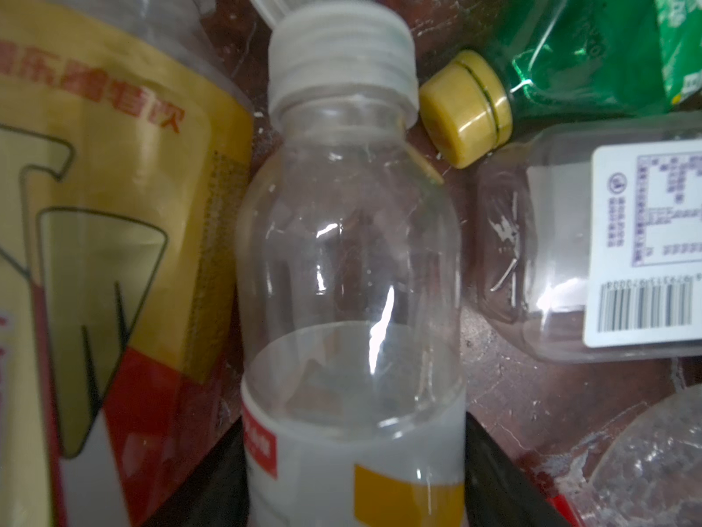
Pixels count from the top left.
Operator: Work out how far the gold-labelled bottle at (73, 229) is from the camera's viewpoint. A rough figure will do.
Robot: Depth: 6 cm.
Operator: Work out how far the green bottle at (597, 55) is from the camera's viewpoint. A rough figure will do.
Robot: Depth: 9 cm.
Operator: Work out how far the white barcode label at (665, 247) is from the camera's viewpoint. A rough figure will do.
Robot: Depth: 8 cm.
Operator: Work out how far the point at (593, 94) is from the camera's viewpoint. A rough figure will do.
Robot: Depth: 9 cm.
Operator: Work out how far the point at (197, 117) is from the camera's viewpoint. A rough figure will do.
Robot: Depth: 7 cm.
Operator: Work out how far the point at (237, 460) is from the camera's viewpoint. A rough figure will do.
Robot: Depth: 8 cm.
